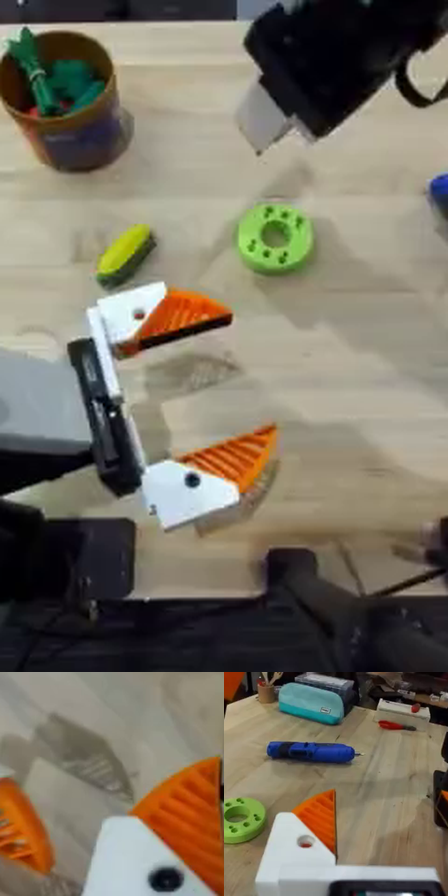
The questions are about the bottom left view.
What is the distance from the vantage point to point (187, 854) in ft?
0.504

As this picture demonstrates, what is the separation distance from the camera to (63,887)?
479 millimetres

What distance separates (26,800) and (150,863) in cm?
15.4

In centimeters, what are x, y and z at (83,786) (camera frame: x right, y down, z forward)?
(-2.5, 0.1, 44.7)

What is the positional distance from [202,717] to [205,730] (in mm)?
12

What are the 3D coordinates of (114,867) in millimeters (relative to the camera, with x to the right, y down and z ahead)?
(1, 25, 149)

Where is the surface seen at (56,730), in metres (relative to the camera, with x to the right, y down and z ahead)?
(-0.048, -0.048, 0.440)

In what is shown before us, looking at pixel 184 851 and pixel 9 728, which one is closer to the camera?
pixel 184 851

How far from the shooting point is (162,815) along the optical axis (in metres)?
0.168

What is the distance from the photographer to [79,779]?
1.465 feet

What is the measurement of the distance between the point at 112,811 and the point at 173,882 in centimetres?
30.4

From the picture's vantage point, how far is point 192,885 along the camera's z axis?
136mm

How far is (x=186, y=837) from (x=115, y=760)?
10.85 inches

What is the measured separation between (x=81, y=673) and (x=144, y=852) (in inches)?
11.66

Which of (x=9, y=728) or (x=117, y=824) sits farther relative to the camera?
(x=9, y=728)

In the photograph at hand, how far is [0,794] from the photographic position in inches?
10.86

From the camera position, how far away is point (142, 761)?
42.6cm

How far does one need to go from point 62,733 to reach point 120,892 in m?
0.313

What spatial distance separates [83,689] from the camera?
424 millimetres

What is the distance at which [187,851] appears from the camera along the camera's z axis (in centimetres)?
15.5
